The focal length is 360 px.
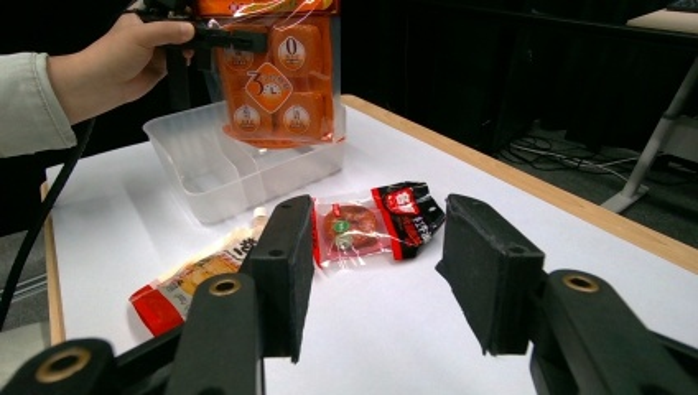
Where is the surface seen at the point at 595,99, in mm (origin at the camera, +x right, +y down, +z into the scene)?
(1263, -502, 1818)

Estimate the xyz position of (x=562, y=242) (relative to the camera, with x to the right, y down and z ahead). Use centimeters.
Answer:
(23.3, 4.9, 38.8)

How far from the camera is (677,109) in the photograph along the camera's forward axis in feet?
4.153

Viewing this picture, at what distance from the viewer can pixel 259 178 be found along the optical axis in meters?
0.425

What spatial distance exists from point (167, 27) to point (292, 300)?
0.413 metres

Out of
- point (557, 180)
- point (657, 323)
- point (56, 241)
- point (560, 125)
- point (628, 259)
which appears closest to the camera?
point (657, 323)

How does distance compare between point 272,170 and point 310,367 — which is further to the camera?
point 272,170

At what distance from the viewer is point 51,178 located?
513 millimetres

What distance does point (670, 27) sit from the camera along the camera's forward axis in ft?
2.964

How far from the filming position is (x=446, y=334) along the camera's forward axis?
30.1cm

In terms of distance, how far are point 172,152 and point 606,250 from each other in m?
0.533

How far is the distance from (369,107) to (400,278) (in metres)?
0.472

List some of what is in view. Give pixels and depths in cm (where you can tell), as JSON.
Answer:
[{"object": "tub", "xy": [214, 165]}, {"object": "small red-and-black packet", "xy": [374, 223], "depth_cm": 38.8}, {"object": "bag", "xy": [282, 84], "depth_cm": 44.3}]

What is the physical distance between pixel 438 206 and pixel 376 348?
17.7 cm

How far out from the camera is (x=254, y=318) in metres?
0.060

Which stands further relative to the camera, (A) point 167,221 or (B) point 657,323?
(A) point 167,221

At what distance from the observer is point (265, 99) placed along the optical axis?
17.82 inches

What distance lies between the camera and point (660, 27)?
35.80 inches
